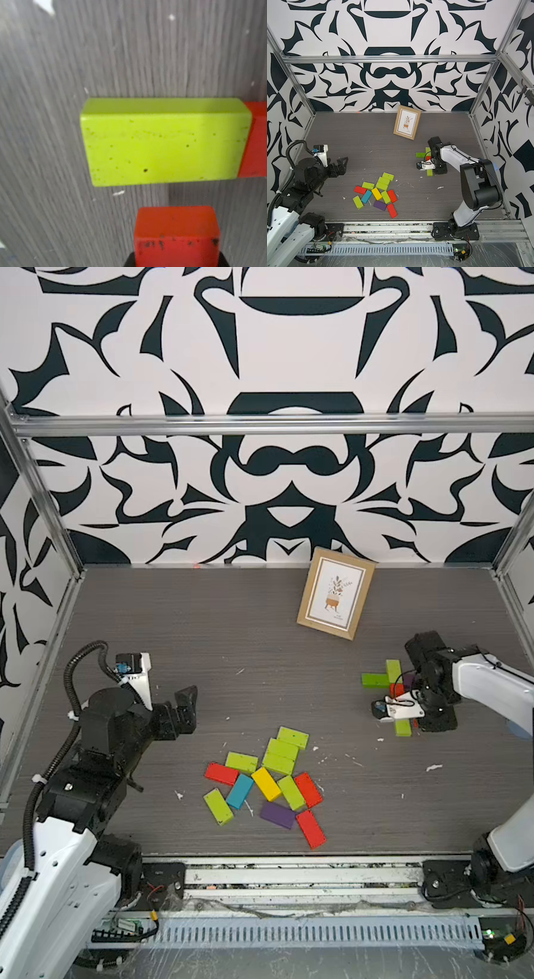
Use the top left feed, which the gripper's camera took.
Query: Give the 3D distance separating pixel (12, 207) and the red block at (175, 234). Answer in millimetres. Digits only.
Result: 83
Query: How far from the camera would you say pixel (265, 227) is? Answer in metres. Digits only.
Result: 0.117
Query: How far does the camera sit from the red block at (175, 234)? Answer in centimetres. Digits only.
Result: 6.6
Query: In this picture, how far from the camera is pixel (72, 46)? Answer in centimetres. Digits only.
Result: 7.6
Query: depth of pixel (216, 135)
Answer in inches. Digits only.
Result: 2.9
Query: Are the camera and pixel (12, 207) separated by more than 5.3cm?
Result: yes
